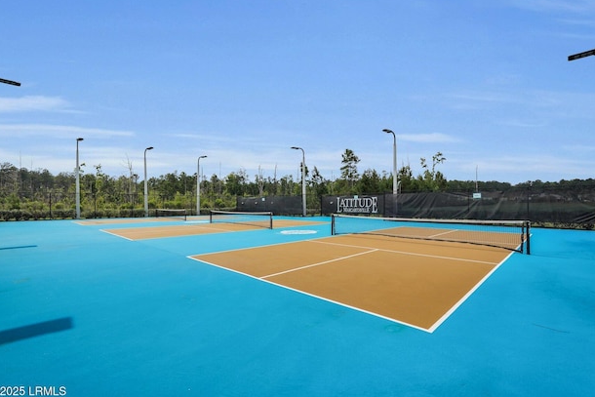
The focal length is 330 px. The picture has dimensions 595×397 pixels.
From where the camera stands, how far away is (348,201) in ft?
87.1

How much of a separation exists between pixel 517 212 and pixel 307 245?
13.3 metres

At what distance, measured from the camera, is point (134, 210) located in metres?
32.5

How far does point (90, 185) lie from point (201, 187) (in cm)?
2329

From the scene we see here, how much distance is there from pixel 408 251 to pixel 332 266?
3.52 meters

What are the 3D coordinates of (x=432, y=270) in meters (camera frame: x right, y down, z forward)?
(3.08, 1.65, 7.42)

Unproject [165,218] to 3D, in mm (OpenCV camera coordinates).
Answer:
(-12010, 1775, 29928)

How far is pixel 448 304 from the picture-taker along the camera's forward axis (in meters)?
5.05

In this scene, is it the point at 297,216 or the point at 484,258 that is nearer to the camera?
the point at 484,258

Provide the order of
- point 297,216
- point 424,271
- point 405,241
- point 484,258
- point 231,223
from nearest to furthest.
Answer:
point 424,271, point 484,258, point 405,241, point 231,223, point 297,216

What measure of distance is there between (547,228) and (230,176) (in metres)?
52.5

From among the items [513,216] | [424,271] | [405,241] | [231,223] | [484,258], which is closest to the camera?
[424,271]

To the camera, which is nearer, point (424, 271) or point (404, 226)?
point (424, 271)

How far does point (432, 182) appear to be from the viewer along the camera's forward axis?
50.6 meters

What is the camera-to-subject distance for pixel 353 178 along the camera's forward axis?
54049 millimetres

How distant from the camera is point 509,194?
59.4ft

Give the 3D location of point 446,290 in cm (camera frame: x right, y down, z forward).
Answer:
(267, 165, 585)

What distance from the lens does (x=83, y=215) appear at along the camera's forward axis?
2919 centimetres

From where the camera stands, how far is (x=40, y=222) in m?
24.3

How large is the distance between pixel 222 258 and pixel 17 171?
77.3 metres

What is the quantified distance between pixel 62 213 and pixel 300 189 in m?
33.3

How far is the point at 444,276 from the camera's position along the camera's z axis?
6867mm
